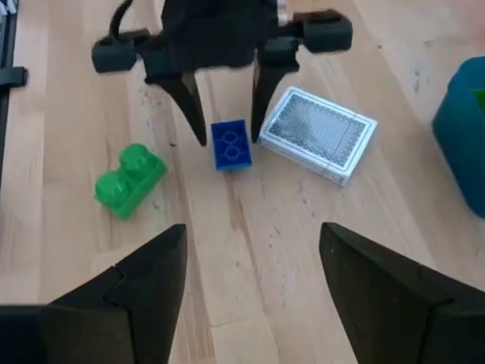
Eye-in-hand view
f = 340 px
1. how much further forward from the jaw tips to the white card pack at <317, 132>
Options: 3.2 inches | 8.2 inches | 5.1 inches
8.2 inches
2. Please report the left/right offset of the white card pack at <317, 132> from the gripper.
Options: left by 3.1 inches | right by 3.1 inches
right by 3.1 inches
